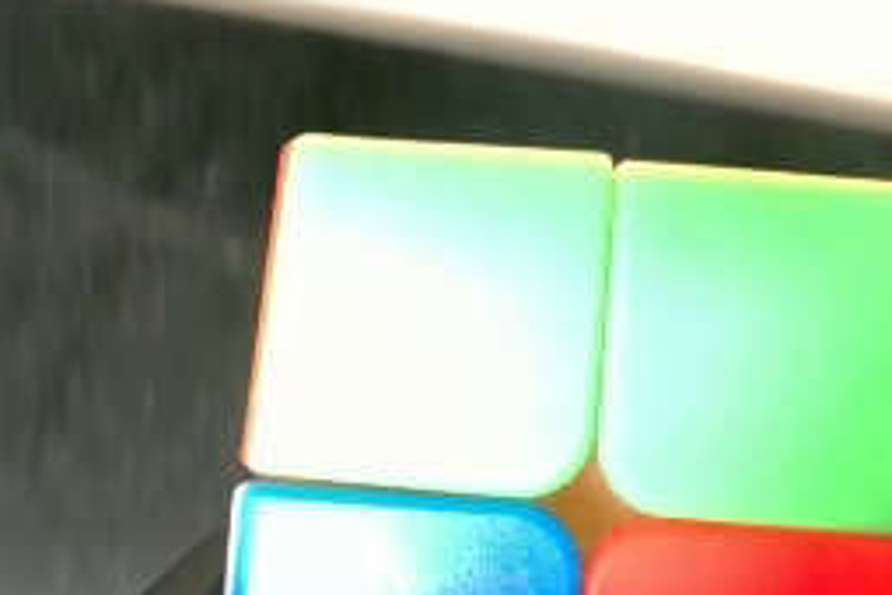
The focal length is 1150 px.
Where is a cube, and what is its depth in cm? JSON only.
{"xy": [781, 295], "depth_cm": 8.3}
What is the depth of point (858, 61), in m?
0.191
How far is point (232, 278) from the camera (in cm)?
25.6
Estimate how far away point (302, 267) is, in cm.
8.3
